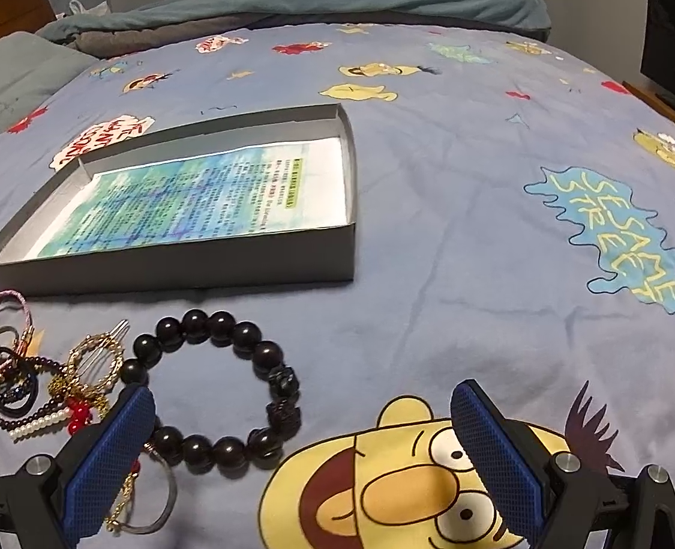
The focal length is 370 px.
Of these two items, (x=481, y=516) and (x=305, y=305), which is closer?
(x=481, y=516)

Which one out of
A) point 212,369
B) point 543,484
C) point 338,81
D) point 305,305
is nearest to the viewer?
point 543,484

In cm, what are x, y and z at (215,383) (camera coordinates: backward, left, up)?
(-15.8, 5.5, -5.0)

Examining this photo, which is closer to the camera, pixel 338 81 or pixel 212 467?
pixel 212 467

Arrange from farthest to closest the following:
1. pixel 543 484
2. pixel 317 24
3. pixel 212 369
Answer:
1. pixel 317 24
2. pixel 212 369
3. pixel 543 484

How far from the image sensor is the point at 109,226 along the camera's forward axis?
260mm

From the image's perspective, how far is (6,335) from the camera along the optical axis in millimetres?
182

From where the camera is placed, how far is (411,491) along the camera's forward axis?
0.409 feet

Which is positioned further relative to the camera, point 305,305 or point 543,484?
point 305,305

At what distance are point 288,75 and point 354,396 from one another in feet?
1.72

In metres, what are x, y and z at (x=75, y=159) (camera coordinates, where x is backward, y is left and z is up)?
(-0.316, 0.282, 0.130)

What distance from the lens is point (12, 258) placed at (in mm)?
228

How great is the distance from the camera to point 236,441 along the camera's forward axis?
0.442ft

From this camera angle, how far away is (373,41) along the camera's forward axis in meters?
0.72

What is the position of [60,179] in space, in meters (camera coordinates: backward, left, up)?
(-0.296, 0.285, 0.103)

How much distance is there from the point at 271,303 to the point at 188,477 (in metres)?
0.10

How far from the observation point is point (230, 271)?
187 mm

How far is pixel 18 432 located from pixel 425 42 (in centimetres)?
90.4

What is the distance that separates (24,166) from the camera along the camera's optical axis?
39.6cm

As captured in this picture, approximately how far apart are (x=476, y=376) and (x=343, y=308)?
7.3cm

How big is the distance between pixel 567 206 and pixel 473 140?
0.12 m

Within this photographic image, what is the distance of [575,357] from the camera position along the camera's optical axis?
0.490ft

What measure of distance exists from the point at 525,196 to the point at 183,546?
0.30m
